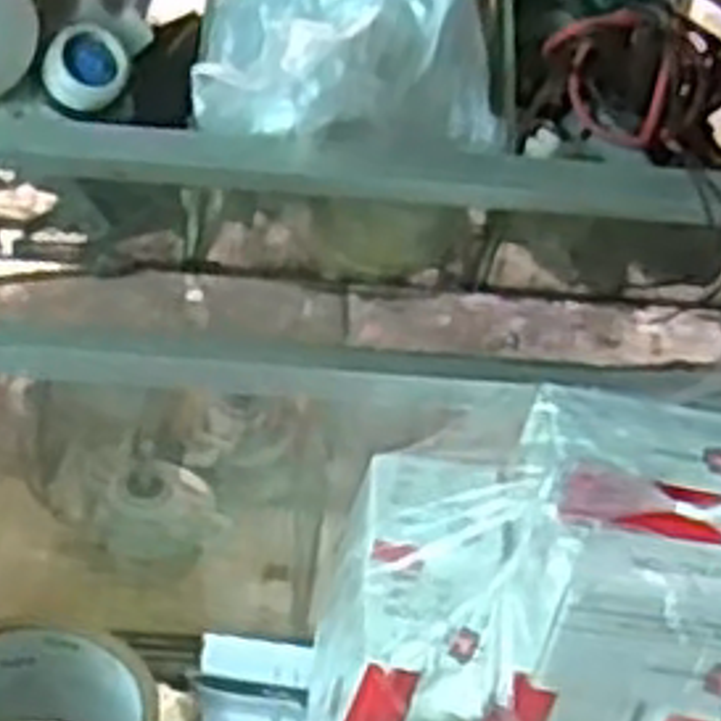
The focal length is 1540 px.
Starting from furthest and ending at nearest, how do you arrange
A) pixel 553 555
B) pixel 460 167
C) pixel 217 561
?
pixel 217 561, pixel 460 167, pixel 553 555

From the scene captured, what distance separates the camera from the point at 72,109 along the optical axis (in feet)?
1.60

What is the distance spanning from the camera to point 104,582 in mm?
610

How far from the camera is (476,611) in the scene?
1.495 feet

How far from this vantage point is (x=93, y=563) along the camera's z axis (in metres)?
0.61

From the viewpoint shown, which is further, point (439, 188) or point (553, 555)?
point (439, 188)

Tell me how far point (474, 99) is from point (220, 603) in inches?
9.07

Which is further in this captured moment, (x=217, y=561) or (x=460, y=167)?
(x=217, y=561)

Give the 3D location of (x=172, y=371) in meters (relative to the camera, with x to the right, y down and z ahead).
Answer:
(-0.063, 0.003, 0.513)

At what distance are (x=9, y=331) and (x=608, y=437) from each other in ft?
0.65

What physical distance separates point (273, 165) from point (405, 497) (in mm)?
116

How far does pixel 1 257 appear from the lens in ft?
1.74

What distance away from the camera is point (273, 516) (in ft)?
2.18

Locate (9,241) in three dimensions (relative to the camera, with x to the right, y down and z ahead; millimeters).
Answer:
(-124, -42, 535)

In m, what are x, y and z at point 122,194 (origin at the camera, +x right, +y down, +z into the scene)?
(-0.080, -0.056, 0.510)

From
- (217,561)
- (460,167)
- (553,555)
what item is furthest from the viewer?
(217,561)

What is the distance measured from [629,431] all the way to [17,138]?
0.21m

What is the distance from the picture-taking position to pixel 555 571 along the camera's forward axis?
441 mm

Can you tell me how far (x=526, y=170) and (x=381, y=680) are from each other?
167 mm

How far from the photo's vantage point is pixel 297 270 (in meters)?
0.54

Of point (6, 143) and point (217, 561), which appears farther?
point (217, 561)

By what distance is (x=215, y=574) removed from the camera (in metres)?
0.61

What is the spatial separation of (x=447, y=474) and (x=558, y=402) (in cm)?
4.5
